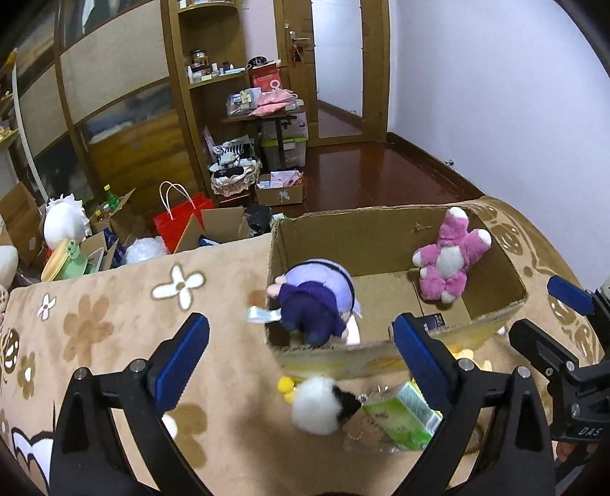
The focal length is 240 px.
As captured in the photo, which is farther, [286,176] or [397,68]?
[397,68]

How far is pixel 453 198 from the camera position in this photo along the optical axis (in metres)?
1.27

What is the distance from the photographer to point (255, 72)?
1.17 m

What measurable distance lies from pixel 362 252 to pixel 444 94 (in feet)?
5.21

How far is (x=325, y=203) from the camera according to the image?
1.25 meters

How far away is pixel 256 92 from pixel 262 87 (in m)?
0.40

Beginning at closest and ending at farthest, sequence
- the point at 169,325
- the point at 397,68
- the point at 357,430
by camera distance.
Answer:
the point at 357,430
the point at 169,325
the point at 397,68

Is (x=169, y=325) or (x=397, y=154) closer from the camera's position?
(x=169, y=325)

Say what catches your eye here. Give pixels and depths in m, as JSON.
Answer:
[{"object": "pink plush bear", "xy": [450, 260], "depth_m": 0.224}, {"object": "open brown cardboard box", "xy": [385, 233], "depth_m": 0.262}, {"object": "tan flower-patterned blanket", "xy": [114, 305], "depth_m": 0.299}]

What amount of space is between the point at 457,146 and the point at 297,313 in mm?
1626

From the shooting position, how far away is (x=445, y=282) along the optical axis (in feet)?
0.78

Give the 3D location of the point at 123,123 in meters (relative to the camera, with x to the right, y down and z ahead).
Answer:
(-0.973, -0.686, 0.861)

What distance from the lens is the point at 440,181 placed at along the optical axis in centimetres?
141.2

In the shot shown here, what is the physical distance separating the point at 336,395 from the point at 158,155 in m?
1.35

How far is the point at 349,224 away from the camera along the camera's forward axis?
25.1 centimetres

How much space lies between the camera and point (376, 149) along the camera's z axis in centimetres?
181.7

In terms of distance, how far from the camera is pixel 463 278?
0.22 m

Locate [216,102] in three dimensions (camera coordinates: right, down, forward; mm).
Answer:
(-482, -828, 1075)
